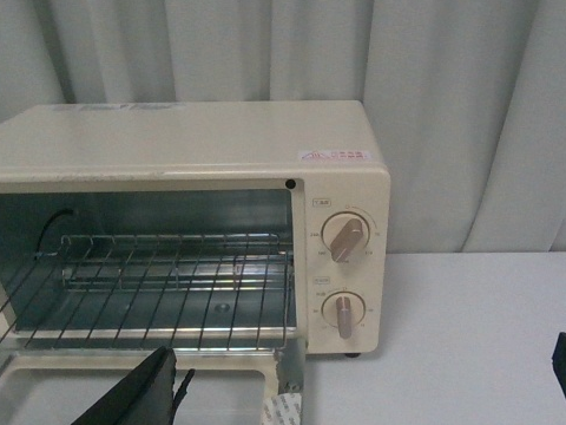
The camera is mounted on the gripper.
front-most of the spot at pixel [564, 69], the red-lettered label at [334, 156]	The red-lettered label at [334, 156].
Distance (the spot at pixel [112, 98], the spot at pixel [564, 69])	46.6 cm.
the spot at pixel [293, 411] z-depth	34.9 cm.
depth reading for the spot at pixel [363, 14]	47.6 cm.
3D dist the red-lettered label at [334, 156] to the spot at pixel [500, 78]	25.4 cm.
